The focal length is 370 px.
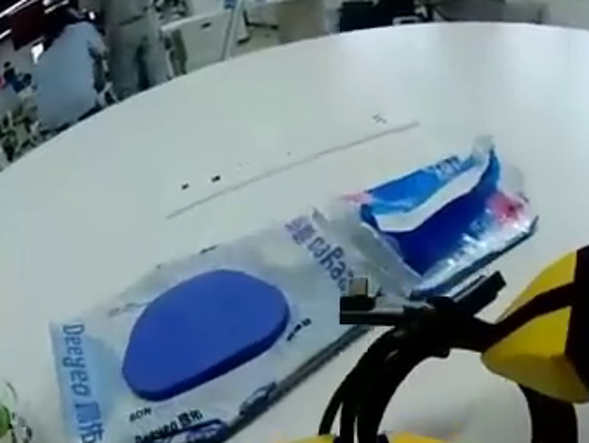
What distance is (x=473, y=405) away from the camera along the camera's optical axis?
0.15m

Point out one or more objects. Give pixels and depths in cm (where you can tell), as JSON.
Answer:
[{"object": "coiled black cable", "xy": [426, 372]}, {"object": "white table", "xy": [277, 131], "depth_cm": 43.8}]

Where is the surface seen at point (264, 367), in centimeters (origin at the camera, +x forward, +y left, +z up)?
(19.0, 1.8, -7.8)

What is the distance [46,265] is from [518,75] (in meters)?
0.75

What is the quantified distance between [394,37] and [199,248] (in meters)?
0.76

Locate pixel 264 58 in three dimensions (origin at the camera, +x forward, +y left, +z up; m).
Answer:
(0.783, 0.078, 0.370)

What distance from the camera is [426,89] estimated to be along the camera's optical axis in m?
0.49

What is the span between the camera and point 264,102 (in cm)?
53.3

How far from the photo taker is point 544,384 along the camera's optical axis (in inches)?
3.43

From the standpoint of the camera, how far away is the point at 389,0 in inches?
82.96

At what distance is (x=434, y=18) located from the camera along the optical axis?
2257mm

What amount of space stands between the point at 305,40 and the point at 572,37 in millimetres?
956

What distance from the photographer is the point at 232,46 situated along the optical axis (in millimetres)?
2693

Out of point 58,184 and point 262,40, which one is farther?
point 262,40

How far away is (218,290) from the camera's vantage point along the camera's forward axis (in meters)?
0.23

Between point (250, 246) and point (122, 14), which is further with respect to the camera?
point (122, 14)

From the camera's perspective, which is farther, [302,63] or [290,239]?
[302,63]

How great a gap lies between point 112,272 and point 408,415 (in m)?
0.26
